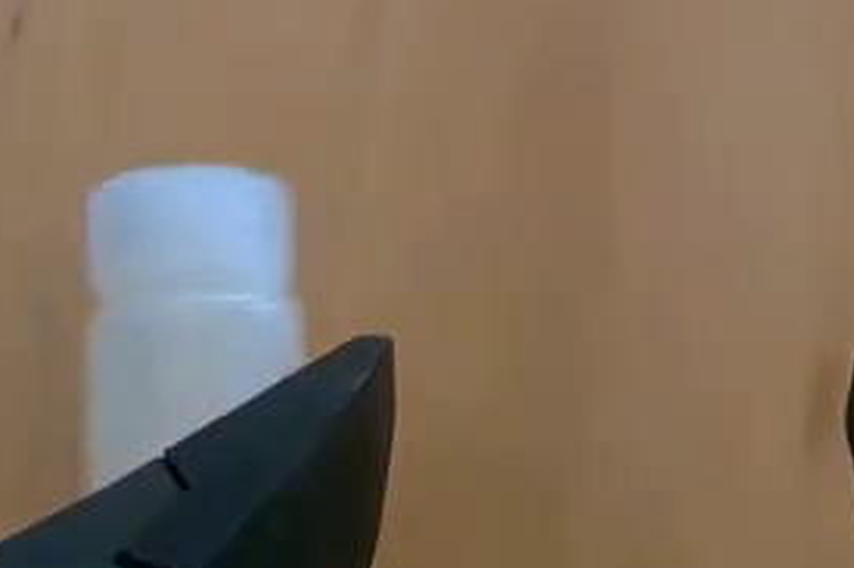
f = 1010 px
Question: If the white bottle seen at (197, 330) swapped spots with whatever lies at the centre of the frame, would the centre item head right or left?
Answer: left

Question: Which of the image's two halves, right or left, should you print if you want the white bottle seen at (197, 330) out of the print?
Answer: right

